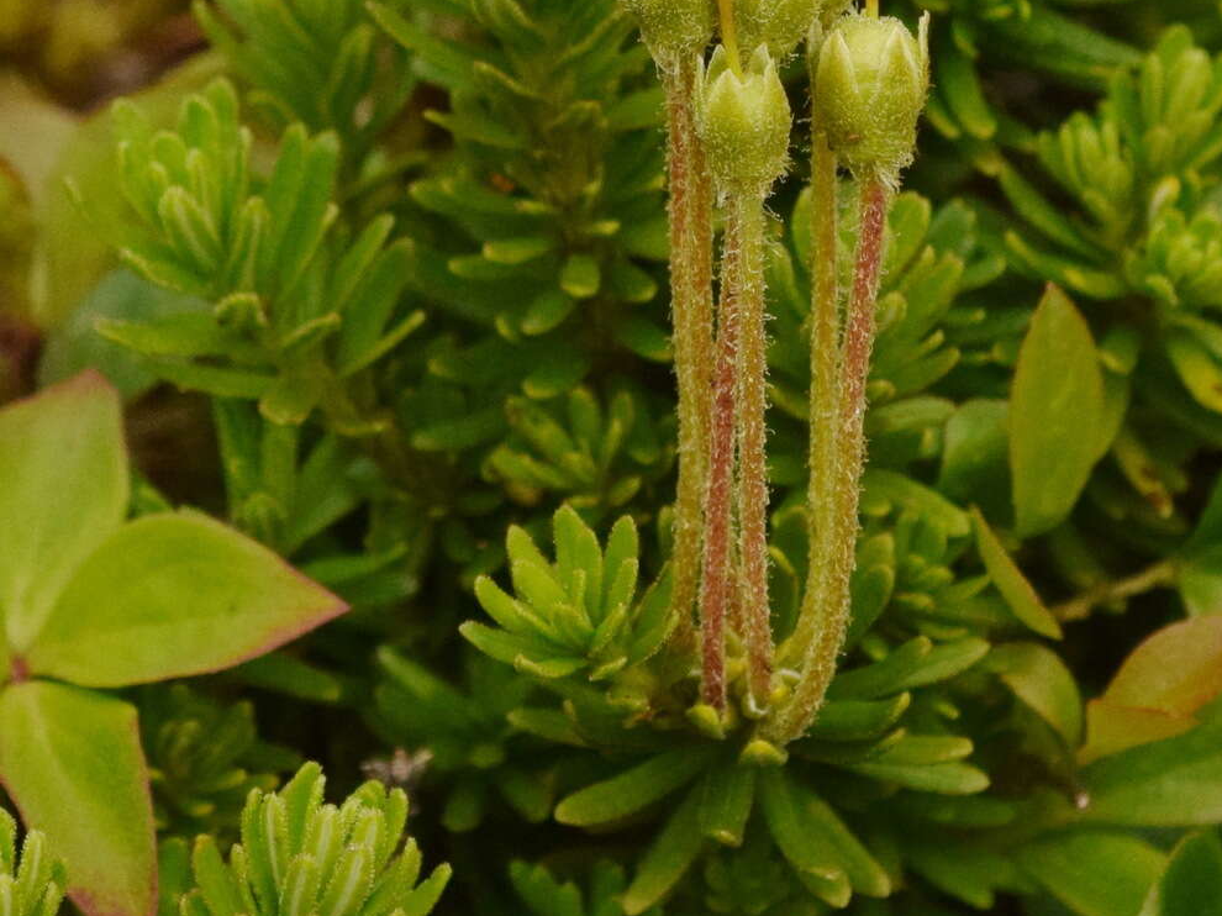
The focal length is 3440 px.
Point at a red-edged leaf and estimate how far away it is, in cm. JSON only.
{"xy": [175, 604], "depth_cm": 14.0}
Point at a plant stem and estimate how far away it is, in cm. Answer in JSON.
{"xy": [686, 336], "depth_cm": 12.4}
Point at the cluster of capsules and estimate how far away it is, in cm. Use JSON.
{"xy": [730, 189], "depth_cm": 11.8}
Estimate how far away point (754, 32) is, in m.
0.12
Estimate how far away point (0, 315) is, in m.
0.17
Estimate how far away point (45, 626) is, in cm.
14.3
